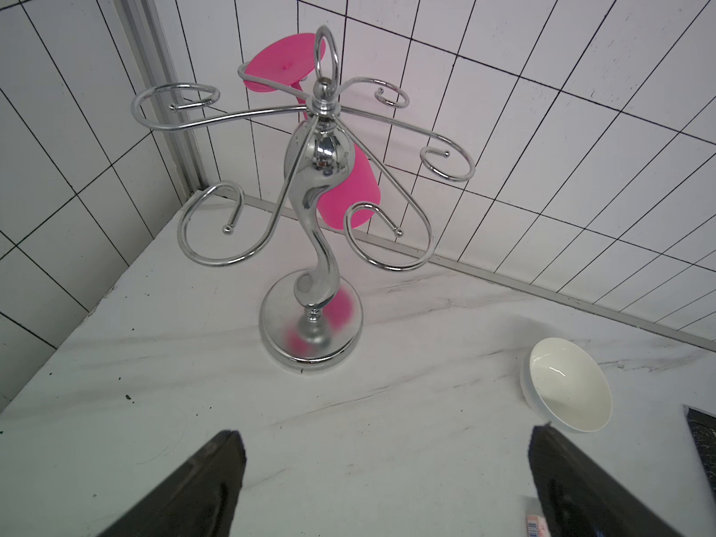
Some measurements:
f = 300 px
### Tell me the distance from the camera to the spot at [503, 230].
Roughly 50.6 cm.

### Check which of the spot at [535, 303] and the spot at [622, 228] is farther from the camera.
The spot at [535, 303].

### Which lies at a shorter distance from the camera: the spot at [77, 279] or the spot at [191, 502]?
The spot at [191, 502].

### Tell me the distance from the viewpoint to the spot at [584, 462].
Roughly 7.0 cm.

